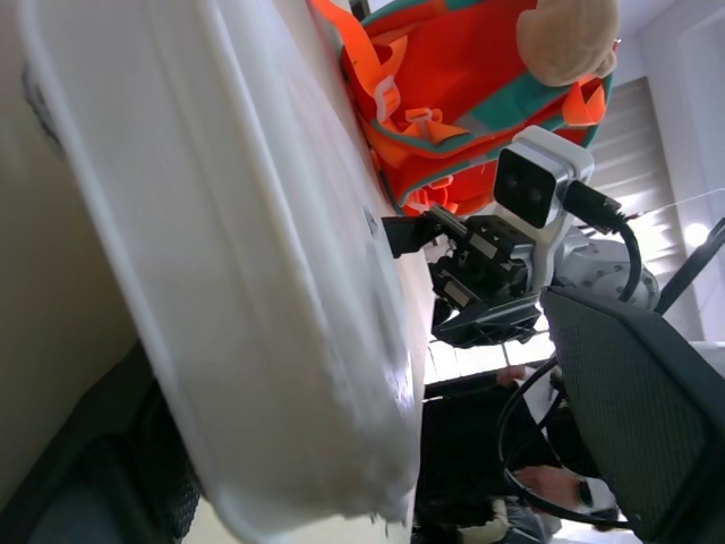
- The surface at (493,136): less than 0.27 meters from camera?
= no
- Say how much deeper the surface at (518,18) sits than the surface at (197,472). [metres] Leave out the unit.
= 0.284
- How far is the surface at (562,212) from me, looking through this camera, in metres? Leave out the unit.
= 0.240
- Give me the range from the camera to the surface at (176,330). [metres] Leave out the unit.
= 0.058
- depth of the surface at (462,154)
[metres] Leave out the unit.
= 0.369
